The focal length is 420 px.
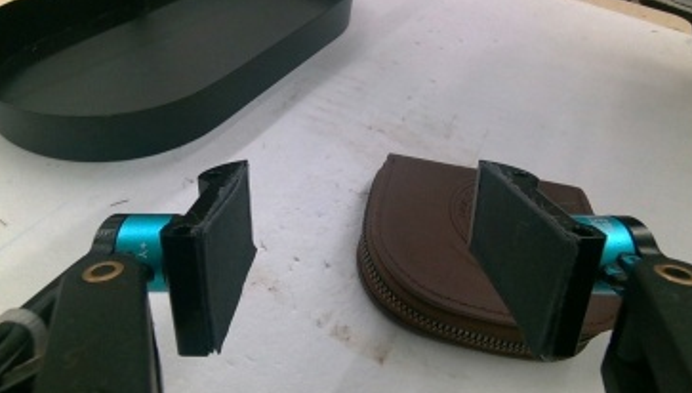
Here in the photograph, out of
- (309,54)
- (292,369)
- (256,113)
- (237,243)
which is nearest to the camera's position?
(237,243)

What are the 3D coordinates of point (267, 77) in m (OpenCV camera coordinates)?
(-0.051, -0.077, 0.263)

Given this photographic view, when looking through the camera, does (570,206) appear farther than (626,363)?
Yes

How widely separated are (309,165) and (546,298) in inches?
6.49

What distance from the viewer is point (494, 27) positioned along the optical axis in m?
0.38

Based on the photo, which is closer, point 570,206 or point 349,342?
point 349,342

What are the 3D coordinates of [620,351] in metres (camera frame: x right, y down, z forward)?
(0.046, 0.026, 0.071)

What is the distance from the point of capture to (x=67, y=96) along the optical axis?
238mm

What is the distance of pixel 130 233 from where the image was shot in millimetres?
77

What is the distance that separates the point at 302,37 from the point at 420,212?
0.16 m

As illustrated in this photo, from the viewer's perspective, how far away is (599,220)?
0.271 feet

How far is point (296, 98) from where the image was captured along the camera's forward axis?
0.881ft

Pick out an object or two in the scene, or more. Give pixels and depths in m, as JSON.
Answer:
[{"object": "brown zip pouch", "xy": [427, 235], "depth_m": 0.172}]

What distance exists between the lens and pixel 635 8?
49.0cm

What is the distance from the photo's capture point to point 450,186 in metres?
0.19

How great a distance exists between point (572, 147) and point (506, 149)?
49 millimetres

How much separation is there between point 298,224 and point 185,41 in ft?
0.61

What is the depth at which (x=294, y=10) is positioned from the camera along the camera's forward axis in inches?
13.81
